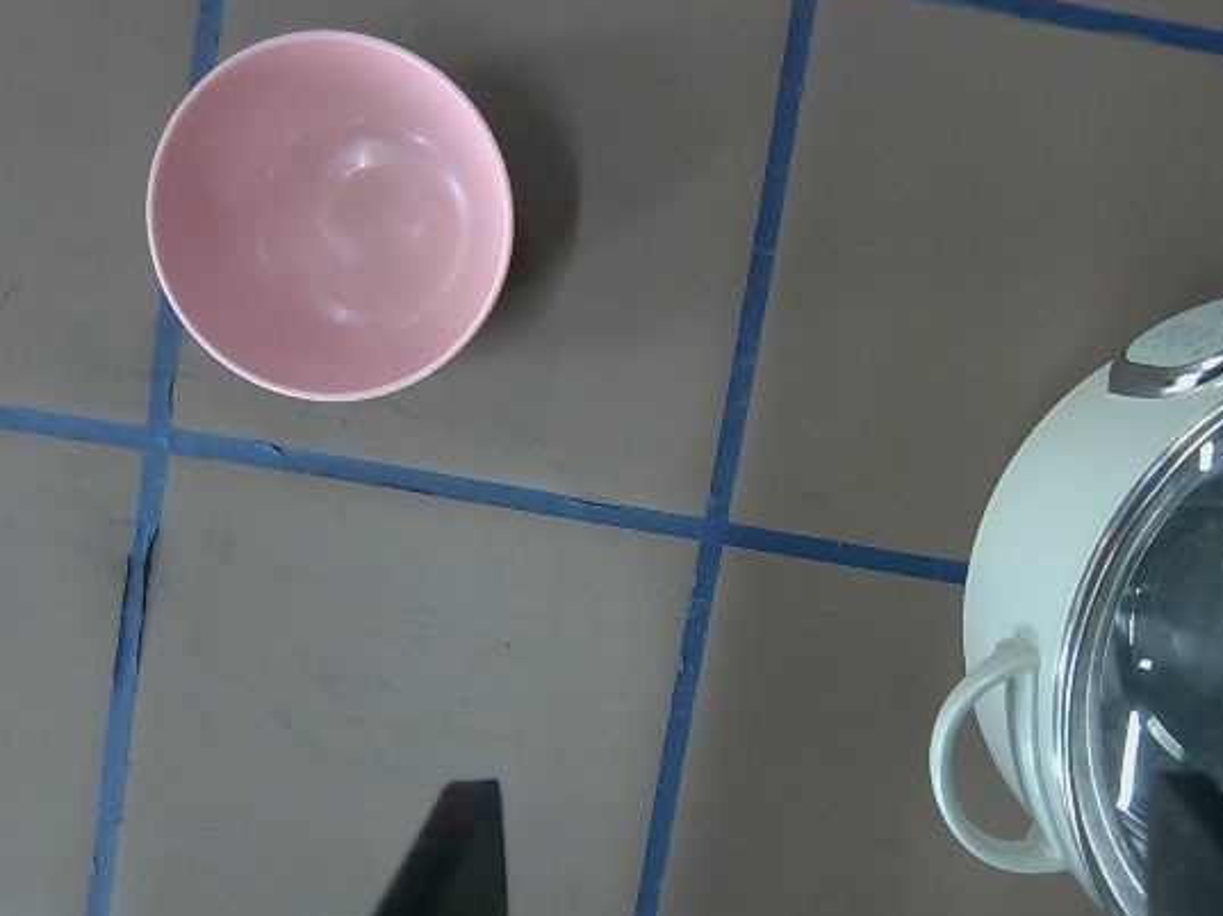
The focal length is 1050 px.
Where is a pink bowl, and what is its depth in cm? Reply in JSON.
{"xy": [331, 190], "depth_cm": 43.1}
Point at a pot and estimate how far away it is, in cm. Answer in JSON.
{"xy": [1212, 579], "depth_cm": 41.4}
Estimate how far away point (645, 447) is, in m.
0.45
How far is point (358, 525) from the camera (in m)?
0.45
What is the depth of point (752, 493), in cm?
45.4
